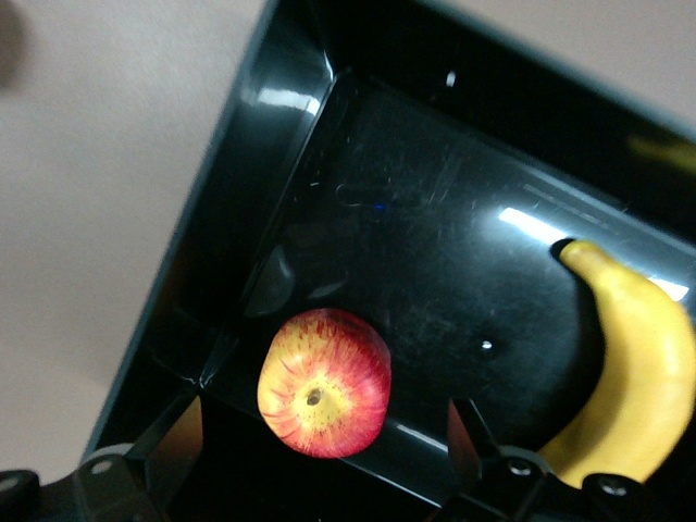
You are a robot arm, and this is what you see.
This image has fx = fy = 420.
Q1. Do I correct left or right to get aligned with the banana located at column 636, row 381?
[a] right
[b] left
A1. a

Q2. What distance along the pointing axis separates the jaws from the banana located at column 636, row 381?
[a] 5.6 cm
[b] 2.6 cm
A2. a

